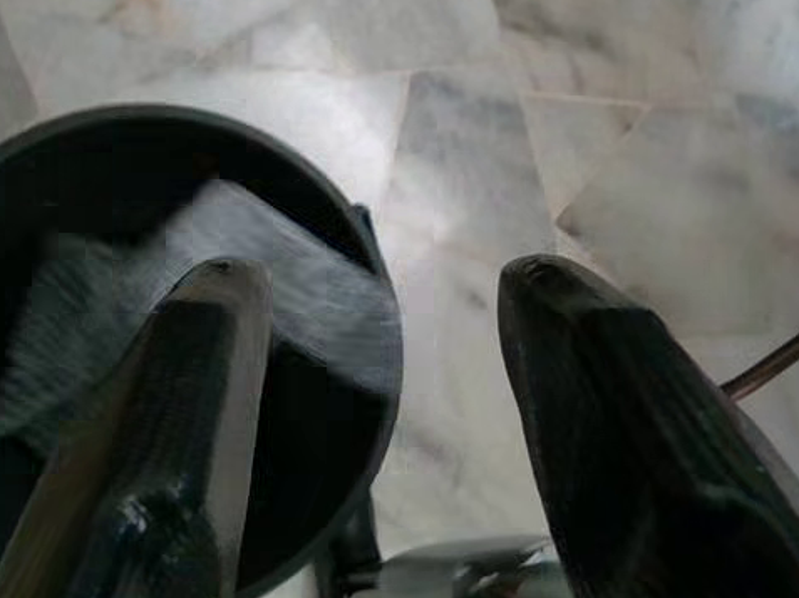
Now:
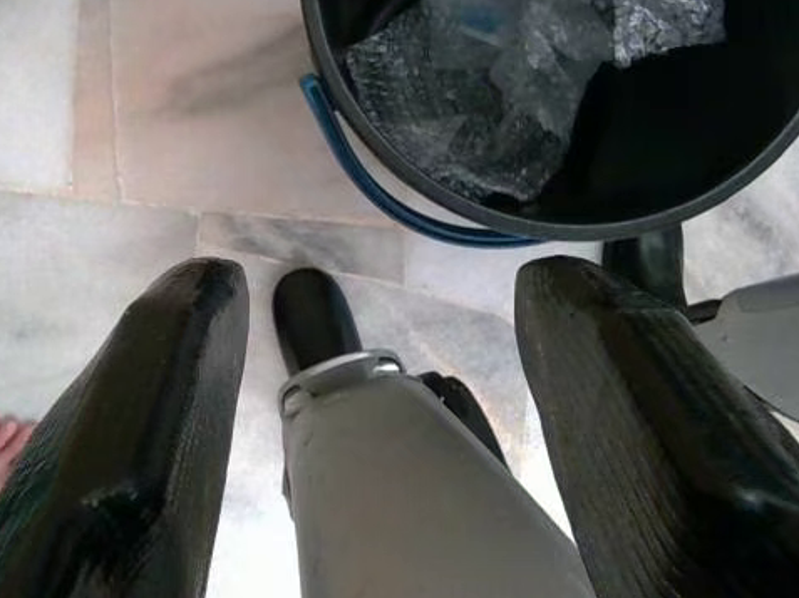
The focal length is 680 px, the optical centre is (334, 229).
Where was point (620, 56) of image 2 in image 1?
hidden
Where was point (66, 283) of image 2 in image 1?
out of view
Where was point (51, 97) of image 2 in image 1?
out of view
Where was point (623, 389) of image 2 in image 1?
on the gripper
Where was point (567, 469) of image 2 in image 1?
on the gripper
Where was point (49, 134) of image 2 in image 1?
out of view
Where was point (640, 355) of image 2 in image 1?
on the gripper
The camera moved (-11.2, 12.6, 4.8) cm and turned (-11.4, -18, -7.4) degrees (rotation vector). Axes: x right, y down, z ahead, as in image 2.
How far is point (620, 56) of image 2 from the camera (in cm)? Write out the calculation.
In image 1: hidden, so can't triangulate
Depth by eye ~ 43.2 cm
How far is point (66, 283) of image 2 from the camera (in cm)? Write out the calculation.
In image 1: out of view, so can't triangulate
Depth by eye ~ 63.9 cm
